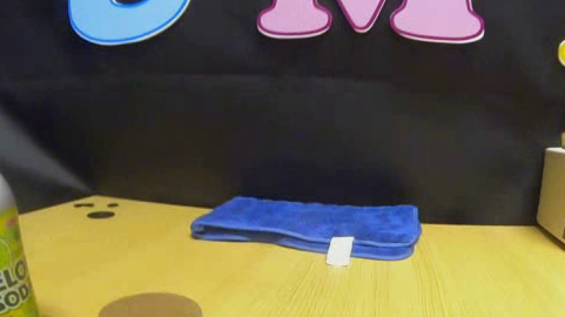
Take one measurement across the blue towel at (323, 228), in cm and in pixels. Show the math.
Real span ≈ 37.5 cm
Opposite edges: (193, 222), (419, 234)
Span in pixels = √((419 - 193)² + (234 - 222)²) = 226 px
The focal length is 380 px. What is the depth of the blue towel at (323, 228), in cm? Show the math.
Distance from the camera = focal length · real span / span in pixels = 380 · 37.5 / 226 = 63.1 cm
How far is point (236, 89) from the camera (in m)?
0.699
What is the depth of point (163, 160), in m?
0.783
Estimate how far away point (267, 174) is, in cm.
74.4
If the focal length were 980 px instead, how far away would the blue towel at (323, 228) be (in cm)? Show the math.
Distance from the camera = focal length · real span / span in pixels = 980 · 37.5 / 226 = 162.6 cm
